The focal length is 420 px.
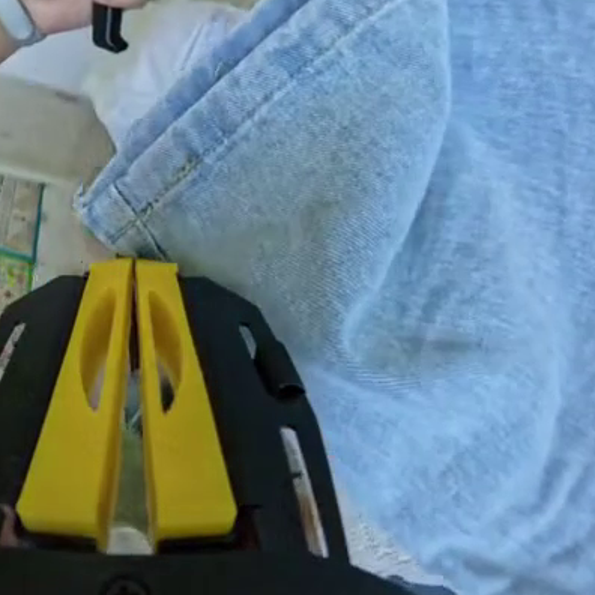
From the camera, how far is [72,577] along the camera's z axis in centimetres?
4.3

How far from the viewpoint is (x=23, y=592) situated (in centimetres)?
3.9

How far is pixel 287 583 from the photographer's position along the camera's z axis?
52 mm

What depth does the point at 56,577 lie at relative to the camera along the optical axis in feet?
0.138

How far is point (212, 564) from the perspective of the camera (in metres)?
0.052

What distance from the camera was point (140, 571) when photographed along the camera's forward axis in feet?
0.155
